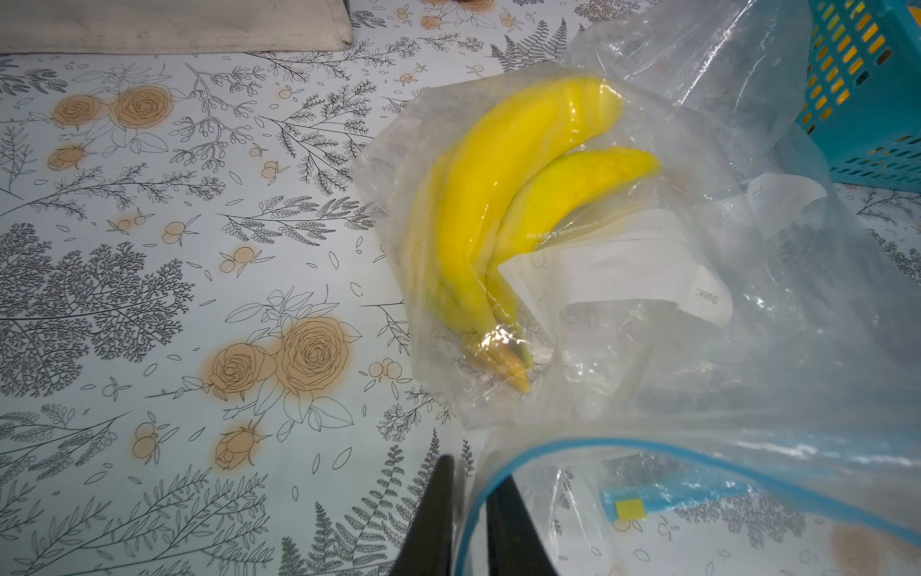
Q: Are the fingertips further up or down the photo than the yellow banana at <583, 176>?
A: Down
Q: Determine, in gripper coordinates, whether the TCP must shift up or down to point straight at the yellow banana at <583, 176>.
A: Up
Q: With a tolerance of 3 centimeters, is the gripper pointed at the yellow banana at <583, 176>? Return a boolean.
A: False
